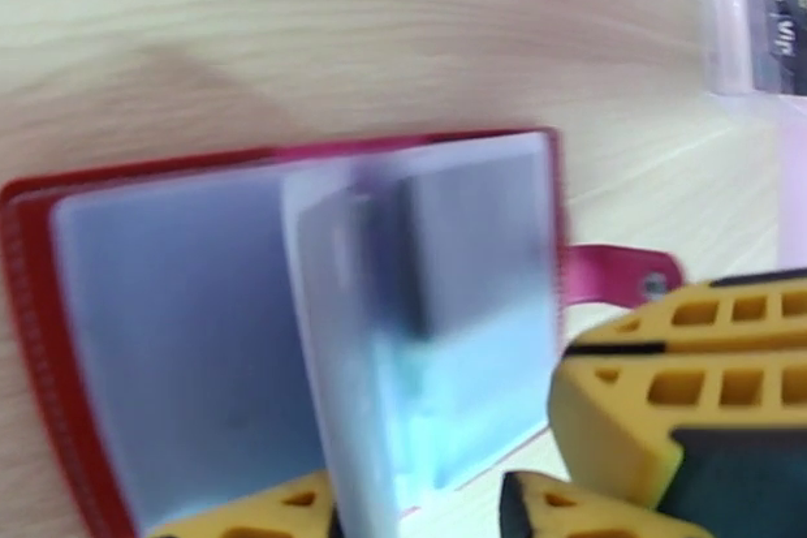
1. Which way should the end effector shift to line up with the wallet, left or right?
left
2. Give the up/down error between the gripper's forward axis and the wallet, measured in the wrist camera view. [cm]
2.3 up
3. How far does the hand have to reach forward to get level with the wallet (cm)? Just the number.
2.0
